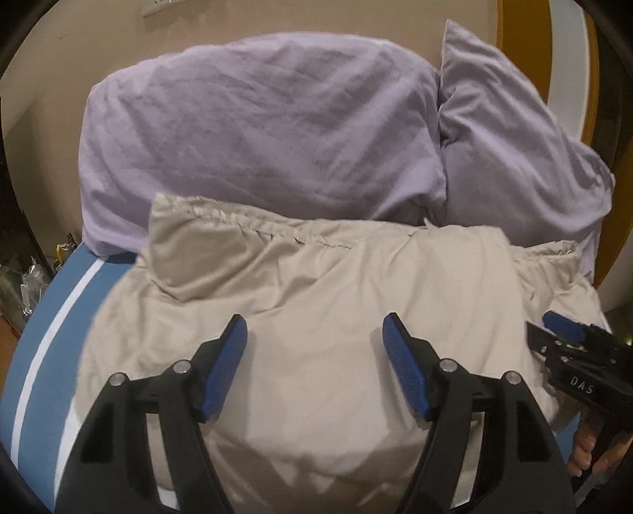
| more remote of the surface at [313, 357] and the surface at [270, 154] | the surface at [270, 154] |
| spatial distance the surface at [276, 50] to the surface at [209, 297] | 27.9 cm |
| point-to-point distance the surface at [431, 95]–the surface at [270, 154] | 23.6 cm |
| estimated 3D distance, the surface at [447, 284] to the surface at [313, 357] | 8.7 cm |
